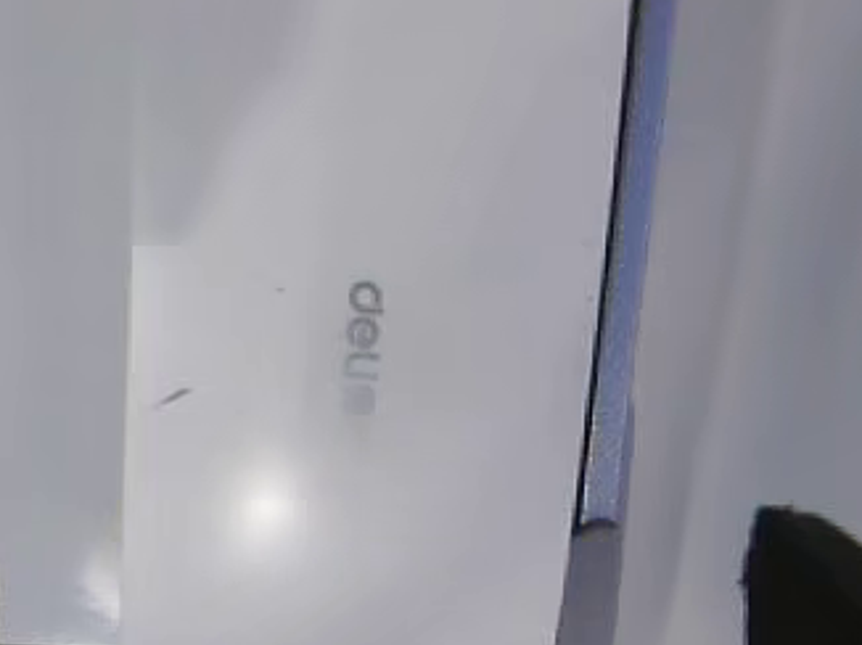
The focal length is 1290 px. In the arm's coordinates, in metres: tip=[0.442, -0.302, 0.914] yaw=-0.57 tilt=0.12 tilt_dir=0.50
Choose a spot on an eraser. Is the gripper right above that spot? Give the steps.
Eraser: pixel (371, 268)
Where the gripper would land: (333, 388)
Offset right in the image ~ 0.005 m
Offset up in the image ~ 0.016 m
Image right, in the arm's axes = (cos(yaw), sin(yaw)) = (cos(-0.57), sin(-0.57)) = (0.842, -0.540)
Image up, in the arm's axes = (-sin(yaw), cos(yaw)) = (0.540, 0.842)
Move = offset right * image right + offset up * image up = 0.005 * (0.842, -0.540) + 0.016 * (0.540, 0.842) = (0.013, 0.011) m
New position = tip + move = (0.442, -0.302) + (0.013, 0.011) = (0.455, -0.291) m
Distance to move = sqrt(0.013**2 + 0.011**2) = 0.017 m
Lined up (within 0.02 m)? 0.017 < 0.02, so yes
